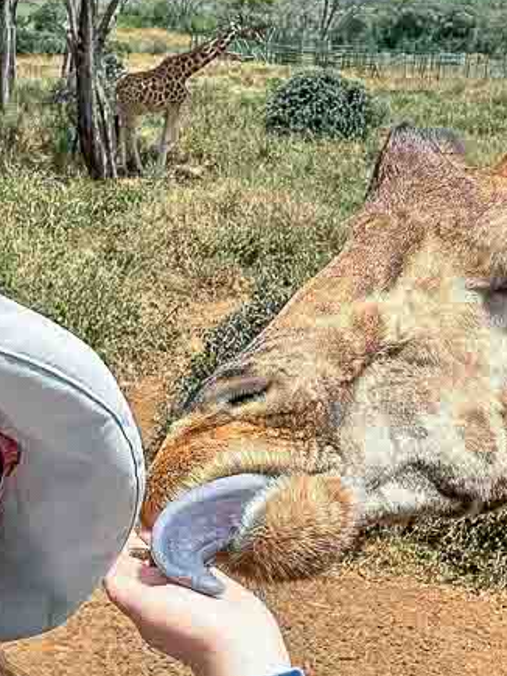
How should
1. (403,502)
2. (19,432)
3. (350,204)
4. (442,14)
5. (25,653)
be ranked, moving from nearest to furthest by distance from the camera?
1. (19,432)
2. (403,502)
3. (25,653)
4. (350,204)
5. (442,14)

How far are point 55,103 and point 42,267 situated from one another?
40.6ft

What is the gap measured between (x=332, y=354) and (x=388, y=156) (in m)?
0.54

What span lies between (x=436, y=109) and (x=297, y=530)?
24.6 metres

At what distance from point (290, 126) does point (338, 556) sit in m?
17.1

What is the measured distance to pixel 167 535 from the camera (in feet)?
5.36

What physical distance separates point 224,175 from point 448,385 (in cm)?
1234

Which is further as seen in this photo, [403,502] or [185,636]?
[403,502]

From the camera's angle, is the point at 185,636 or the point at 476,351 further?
the point at 476,351

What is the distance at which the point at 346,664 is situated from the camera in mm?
4850

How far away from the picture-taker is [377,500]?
2025mm

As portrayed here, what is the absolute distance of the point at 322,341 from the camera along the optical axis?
2039 mm

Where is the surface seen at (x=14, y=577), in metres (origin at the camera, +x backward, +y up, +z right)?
(-1.68, -0.36, -0.36)

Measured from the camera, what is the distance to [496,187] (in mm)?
2223

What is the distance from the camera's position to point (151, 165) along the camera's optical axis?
14731mm

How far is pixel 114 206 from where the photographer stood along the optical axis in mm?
11594

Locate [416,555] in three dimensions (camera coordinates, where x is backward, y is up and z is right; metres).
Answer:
(-5.65, -1.06, 0.79)

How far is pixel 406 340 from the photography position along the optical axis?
6.83 ft

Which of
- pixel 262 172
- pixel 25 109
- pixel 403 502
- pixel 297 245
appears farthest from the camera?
pixel 25 109

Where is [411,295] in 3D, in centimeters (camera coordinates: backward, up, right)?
(-212, 8, 29)

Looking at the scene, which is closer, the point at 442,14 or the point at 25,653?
the point at 25,653

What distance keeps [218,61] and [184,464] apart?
130 feet

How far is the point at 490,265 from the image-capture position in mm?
2101
